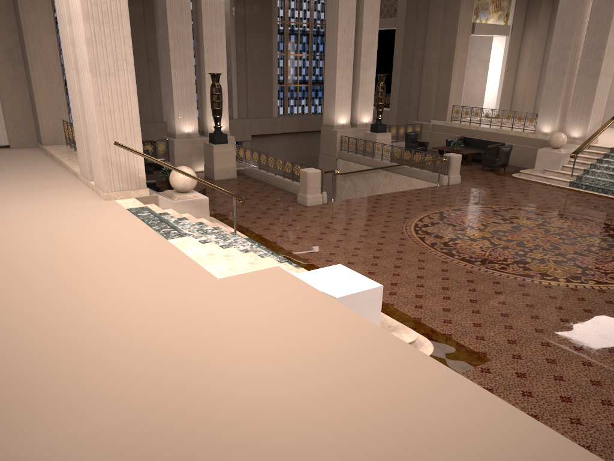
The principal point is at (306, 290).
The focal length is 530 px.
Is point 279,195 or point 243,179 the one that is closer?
point 279,195

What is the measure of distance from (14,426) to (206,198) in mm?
6820

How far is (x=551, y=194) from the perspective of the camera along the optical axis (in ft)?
46.6

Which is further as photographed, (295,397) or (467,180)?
(467,180)

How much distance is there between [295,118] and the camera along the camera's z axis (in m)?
24.9

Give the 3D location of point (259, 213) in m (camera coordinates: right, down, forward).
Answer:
(-1.07, -1.74, 11.84)

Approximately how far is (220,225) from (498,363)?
226 inches

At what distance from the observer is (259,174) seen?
1501 centimetres

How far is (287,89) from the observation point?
25090 millimetres

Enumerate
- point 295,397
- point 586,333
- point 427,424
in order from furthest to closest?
point 586,333 → point 295,397 → point 427,424

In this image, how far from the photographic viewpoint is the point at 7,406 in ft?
11.8

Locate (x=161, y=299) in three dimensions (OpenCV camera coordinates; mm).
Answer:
(-1440, 85, 5231)

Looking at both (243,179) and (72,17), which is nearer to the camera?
(72,17)

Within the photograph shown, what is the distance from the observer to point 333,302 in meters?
5.26

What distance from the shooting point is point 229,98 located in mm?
23423

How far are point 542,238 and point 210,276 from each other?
759 centimetres

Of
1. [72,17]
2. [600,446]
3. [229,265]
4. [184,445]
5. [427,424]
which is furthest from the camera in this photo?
[72,17]

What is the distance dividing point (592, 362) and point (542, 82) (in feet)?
66.7

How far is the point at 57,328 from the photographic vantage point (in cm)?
465

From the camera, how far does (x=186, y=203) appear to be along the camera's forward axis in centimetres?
953

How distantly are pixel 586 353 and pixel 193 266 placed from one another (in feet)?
15.8

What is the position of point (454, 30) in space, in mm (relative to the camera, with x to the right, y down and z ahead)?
(5406, -9510, 19321)

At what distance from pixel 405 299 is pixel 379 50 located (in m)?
23.4
